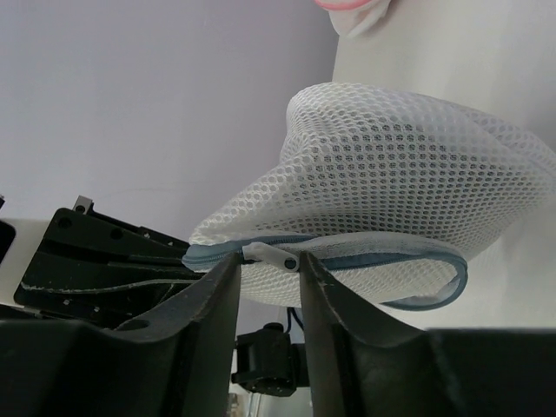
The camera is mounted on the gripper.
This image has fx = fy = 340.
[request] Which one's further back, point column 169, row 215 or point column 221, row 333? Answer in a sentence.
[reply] Between point column 169, row 215 and point column 221, row 333, the greater distance from the camera belongs to point column 169, row 215.
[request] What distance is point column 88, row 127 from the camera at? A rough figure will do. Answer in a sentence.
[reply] From where the picture was taken, point column 88, row 127 is about 0.65 m away.
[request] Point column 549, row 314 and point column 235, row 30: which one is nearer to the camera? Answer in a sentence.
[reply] In the depth comparison of point column 549, row 314 and point column 235, row 30, the closer one is point column 549, row 314.
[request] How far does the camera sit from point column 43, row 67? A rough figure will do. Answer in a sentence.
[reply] Along the camera's viewing axis, point column 43, row 67 is 0.61 m out.
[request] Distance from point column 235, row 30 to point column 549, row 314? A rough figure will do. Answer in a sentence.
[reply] Between point column 549, row 314 and point column 235, row 30, the distance is 0.67 m.
